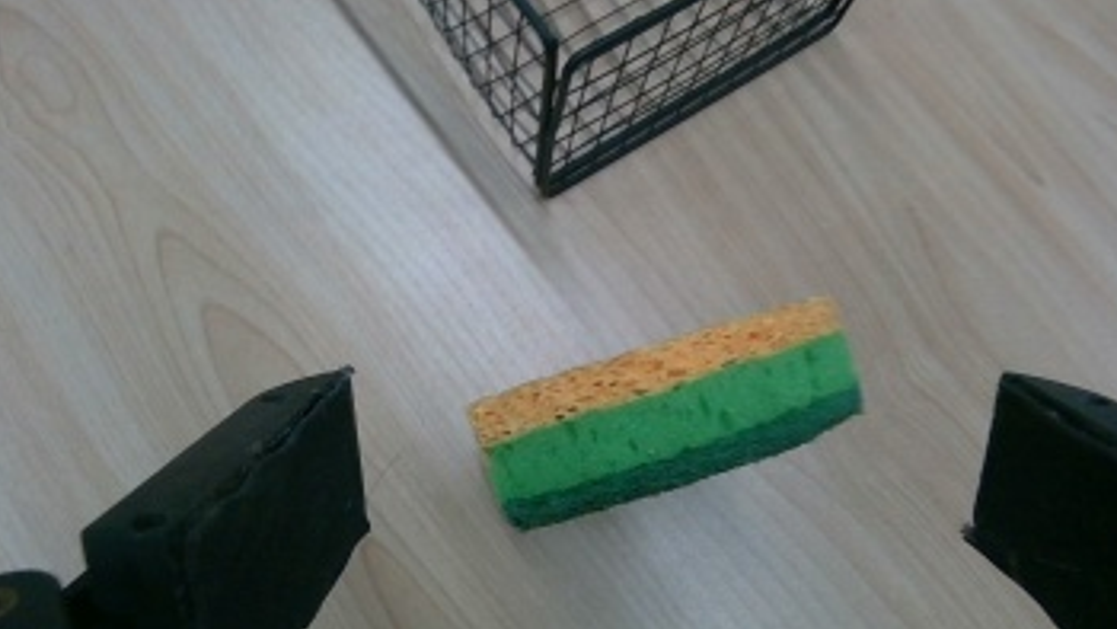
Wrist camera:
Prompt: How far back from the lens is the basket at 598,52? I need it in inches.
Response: I'd estimate 6.7 in.

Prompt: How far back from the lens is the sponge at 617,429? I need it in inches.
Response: Its depth is about 4.9 in.

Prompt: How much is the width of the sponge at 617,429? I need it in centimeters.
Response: It measures about 2.5 cm.

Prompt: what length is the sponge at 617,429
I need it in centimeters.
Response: It's 7.4 cm long.

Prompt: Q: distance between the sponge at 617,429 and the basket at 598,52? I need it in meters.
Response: About 0.098 m.

